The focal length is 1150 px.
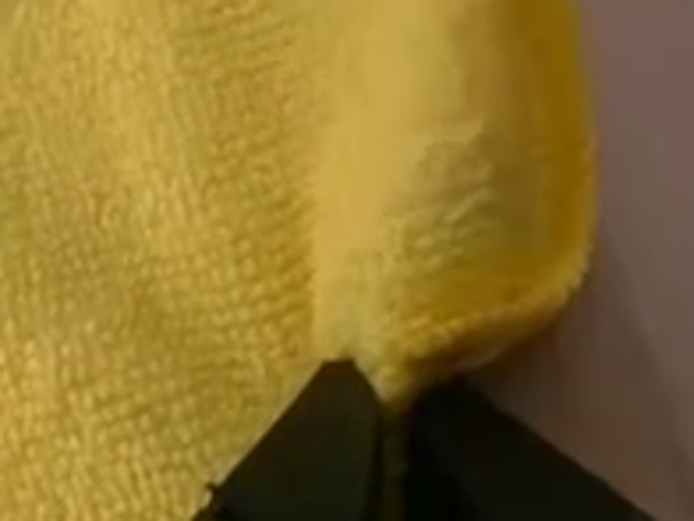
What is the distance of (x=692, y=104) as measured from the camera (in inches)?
4.65

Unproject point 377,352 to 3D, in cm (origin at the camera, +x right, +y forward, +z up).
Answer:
(0.2, 10.2, -0.8)

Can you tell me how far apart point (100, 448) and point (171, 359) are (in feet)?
0.034

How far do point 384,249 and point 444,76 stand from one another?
0.67 inches

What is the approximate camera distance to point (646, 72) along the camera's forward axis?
119 millimetres

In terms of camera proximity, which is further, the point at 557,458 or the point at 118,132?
the point at 118,132

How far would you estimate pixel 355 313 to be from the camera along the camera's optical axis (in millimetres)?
104

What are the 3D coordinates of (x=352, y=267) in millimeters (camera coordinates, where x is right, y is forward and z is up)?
(0, 105, -1)

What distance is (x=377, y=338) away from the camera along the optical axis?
0.102 meters

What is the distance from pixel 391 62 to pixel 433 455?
4.0 centimetres

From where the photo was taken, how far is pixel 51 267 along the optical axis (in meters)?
0.108

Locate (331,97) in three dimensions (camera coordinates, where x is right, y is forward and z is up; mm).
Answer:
(-2, 111, 16)

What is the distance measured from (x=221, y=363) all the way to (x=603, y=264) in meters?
0.039

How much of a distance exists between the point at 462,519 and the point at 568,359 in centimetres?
3.9

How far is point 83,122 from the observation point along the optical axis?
0.367 ft

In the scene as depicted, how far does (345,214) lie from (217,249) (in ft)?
0.041

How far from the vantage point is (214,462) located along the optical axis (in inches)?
4.12

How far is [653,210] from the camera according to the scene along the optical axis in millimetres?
116

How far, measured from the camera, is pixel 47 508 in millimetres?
104
